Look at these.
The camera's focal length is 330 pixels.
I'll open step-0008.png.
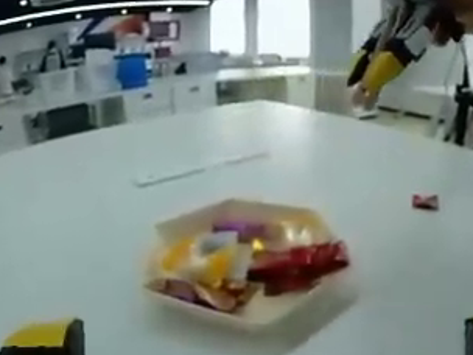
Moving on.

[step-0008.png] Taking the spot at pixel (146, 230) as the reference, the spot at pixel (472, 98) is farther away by 0.3 metres.
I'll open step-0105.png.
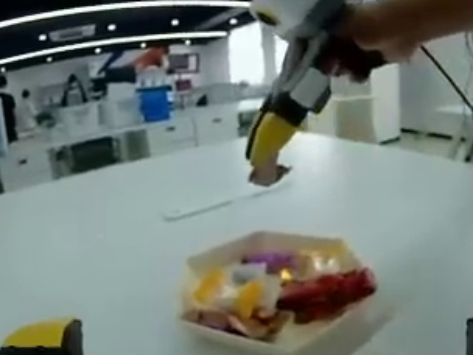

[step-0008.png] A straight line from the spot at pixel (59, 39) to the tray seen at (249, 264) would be 6.7 metres long.
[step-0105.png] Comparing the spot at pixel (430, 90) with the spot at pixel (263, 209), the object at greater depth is the spot at pixel (430, 90).
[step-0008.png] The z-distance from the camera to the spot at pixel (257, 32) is 5.4 metres.
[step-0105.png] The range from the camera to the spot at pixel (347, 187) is 0.7 metres.
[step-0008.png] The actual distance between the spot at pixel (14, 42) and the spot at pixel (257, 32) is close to 4.8 metres.
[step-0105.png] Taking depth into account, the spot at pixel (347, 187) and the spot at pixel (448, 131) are 4.6 metres apart.
